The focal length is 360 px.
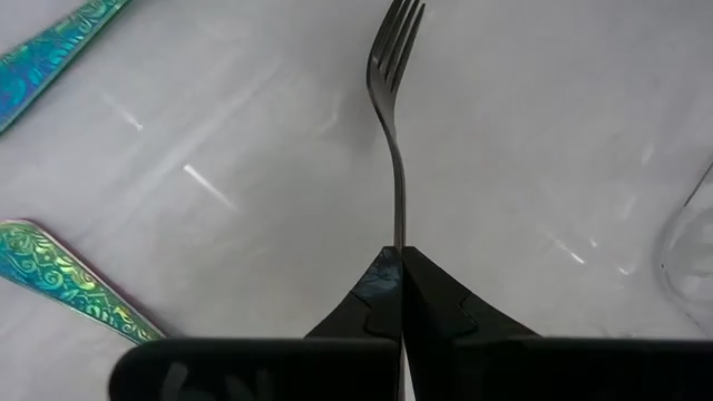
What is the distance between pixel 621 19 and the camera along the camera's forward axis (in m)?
0.184

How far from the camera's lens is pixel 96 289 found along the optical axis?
0.434 ft

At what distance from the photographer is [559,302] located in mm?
185

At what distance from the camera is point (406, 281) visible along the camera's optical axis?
0.272ft

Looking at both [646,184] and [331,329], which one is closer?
[331,329]

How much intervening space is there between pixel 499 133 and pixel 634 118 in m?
0.082

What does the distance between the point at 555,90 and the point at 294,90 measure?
0.127m

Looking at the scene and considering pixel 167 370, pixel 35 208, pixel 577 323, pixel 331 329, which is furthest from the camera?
pixel 577 323

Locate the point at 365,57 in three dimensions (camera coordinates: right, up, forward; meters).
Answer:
(0.003, 0.063, 0.154)

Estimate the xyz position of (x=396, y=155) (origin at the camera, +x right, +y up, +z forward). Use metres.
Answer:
(0.015, 0.020, 0.152)

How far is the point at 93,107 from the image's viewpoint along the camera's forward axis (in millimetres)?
131

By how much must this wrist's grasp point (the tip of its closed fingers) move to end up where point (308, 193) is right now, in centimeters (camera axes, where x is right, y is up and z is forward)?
(-3.2, 2.4, 4.2)

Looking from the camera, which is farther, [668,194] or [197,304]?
[668,194]

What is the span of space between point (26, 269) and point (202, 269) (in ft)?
0.190

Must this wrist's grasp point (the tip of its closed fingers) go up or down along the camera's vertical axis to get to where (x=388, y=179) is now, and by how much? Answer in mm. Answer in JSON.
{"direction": "up", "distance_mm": 30}

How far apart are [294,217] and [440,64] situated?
0.094 meters

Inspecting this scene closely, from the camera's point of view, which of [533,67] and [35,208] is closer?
[35,208]

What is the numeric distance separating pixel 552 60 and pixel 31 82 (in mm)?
217

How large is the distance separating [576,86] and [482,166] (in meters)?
0.067

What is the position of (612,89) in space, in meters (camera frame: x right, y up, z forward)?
(0.131, 0.059, 0.185)

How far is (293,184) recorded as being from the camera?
0.150m

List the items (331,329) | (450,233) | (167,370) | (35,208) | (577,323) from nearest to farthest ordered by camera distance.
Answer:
(167,370) → (331,329) → (35,208) → (450,233) → (577,323)

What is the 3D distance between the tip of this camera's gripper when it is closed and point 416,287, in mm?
32

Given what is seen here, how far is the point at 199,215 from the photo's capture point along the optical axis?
0.142 metres

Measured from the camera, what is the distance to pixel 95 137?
0.432 ft

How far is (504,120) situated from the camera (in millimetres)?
171

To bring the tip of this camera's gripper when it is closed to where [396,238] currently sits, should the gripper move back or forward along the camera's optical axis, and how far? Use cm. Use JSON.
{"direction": "forward", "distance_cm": 4.9}
